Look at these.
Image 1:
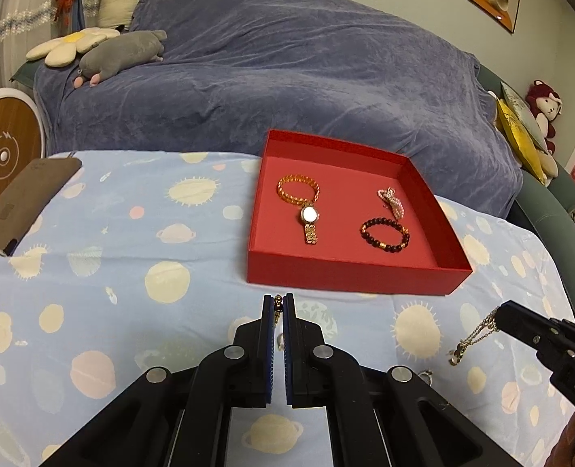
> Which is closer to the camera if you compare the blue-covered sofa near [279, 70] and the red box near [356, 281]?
In the comparison between the blue-covered sofa near [279, 70] and the red box near [356, 281], the closer to the camera is the red box.
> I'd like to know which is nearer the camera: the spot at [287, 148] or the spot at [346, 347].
Of the two, the spot at [287, 148] and the spot at [346, 347], the one nearest the camera is the spot at [346, 347].
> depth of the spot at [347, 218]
Along the camera's viewing axis, the spot at [347, 218] is 31.7 cm out.
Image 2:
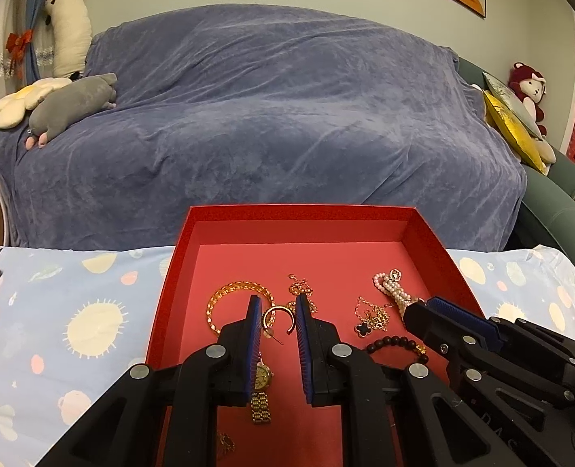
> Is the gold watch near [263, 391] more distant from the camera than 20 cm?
no
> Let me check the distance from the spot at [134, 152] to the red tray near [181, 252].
The direct distance between the spot at [134, 152] and the red tray near [181, 252] works out to 53.7 cm.
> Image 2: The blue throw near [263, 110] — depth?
The blue throw near [263, 110] has a depth from the camera of 66.8 cm.
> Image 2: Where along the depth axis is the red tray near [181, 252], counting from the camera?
Looking through the camera, the red tray near [181, 252] is about 19.8 cm away.
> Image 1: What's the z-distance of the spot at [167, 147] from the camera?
The distance between the lens and the spot at [167, 147] is 74.9 cm.
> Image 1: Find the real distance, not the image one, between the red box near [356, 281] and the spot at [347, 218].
The direct distance between the red box near [356, 281] and the spot at [347, 218] works out to 11.4 cm.
